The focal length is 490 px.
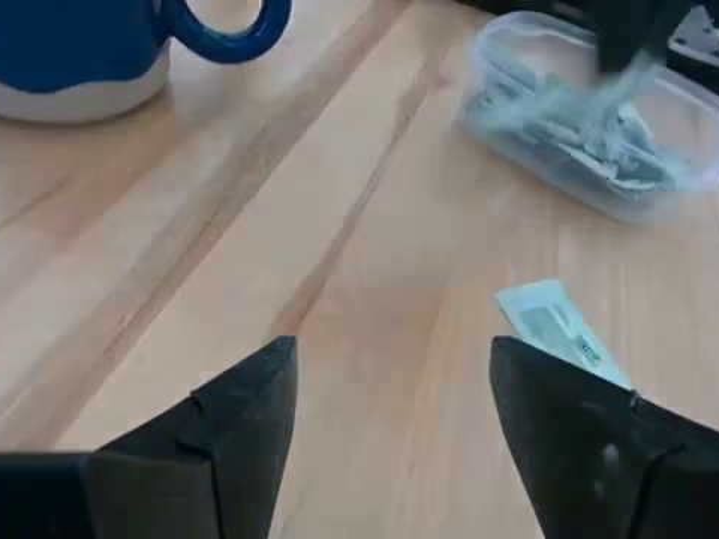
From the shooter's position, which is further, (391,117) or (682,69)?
(682,69)

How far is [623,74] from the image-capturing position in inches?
6.42

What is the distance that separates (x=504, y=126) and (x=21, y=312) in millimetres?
238

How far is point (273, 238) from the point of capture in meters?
0.202

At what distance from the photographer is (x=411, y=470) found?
0.153m

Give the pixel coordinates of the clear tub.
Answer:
(599, 111)

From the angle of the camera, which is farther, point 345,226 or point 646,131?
point 646,131

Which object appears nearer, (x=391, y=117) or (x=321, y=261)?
(x=321, y=261)

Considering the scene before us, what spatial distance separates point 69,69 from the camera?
19.7cm

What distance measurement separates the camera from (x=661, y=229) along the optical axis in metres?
0.269

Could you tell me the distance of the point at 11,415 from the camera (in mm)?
136

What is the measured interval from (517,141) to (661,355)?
12.7 centimetres

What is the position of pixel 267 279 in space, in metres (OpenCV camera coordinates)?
(-0.036, 0.004, 0.188)

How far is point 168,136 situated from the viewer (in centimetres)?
22.8

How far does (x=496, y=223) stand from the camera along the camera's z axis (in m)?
0.241

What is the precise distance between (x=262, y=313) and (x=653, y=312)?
0.580 ft

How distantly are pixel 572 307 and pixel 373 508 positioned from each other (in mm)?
127

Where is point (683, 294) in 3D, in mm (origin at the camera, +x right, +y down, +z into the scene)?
(157, 12, 238)
